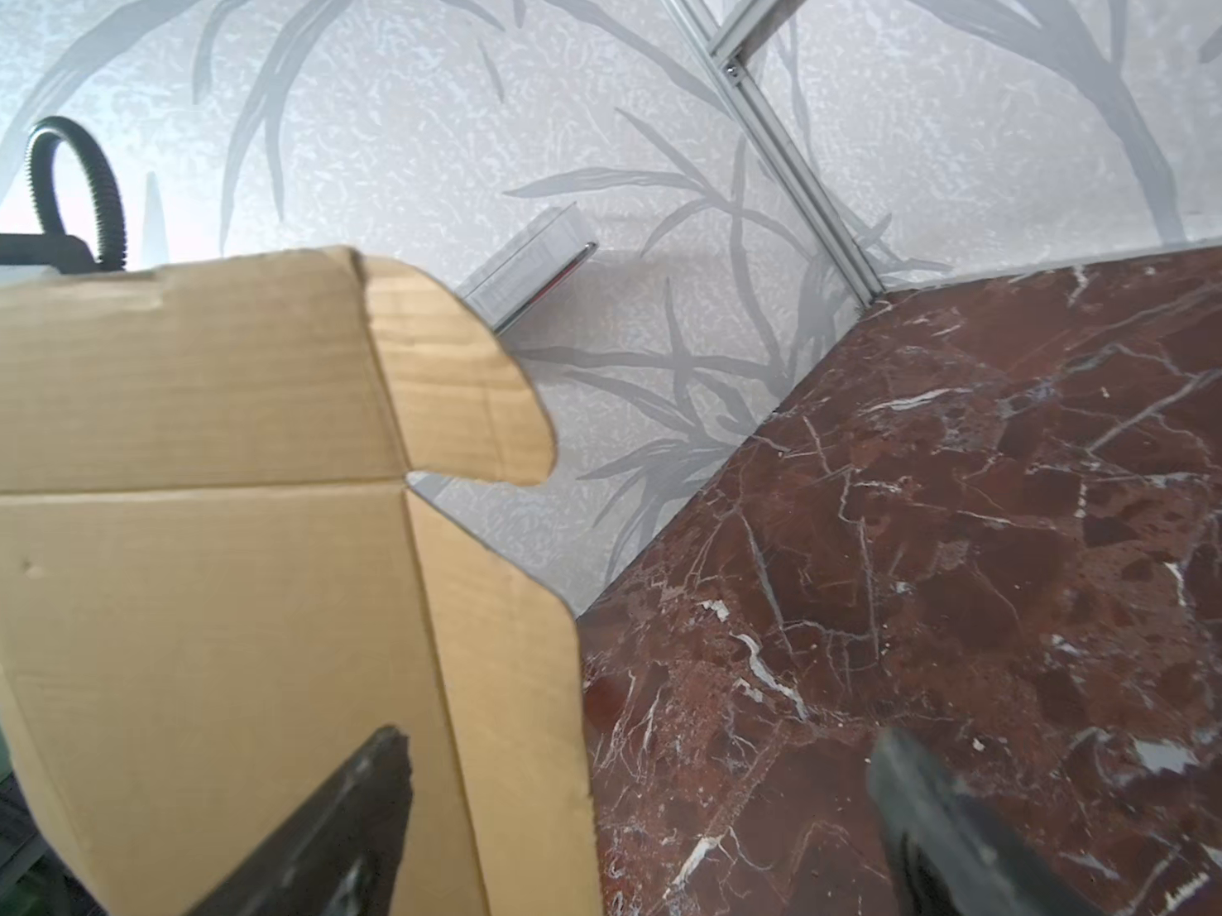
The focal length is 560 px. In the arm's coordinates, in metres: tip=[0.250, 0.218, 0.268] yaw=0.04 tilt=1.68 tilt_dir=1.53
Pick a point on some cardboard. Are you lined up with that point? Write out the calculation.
Cardboard: pixel (165, 434)
Spot straight below the gripper: below the picture
Gap right in the picture ≈ -0.068 m
Gap up in the picture ≈ 0.059 m
Picture right, in the arm's axes = (cos(yaw), sin(yaw)) = (cos(0.04), sin(0.04)) = (0.999, 0.040)
Picture up, in the arm's axes = (-sin(yaw), cos(yaw)) = (-0.040, 0.999)
Move = gap right × picture right + gap up × picture up = -0.068 × (0.999, 0.040) + 0.059 × (-0.040, 0.999) = (-0.070, 0.056) m
Goal = tip + move = (0.250, 0.218) + (-0.070, 0.056) = (0.180, 0.274) m
Distance to move = √((-0.070)² + 0.056²) = 0.090 m
Lined up (within 0.02 m)? 0.090 ≥ 0.02, so no
